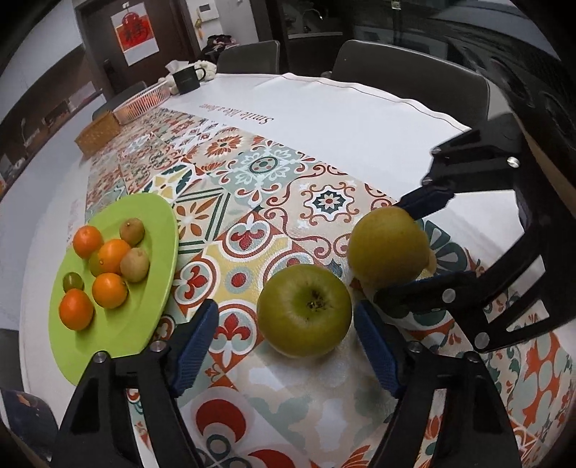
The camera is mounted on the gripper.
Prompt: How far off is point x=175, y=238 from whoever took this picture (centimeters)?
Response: 16.1 cm

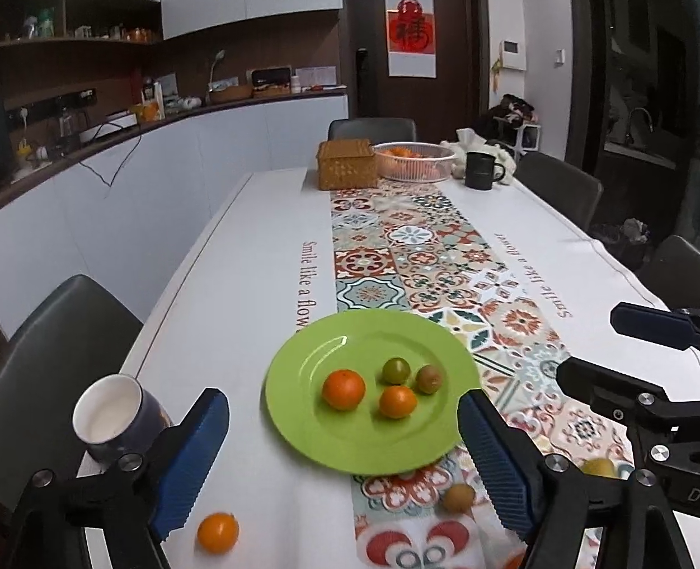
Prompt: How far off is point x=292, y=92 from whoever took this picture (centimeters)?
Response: 178.2 cm

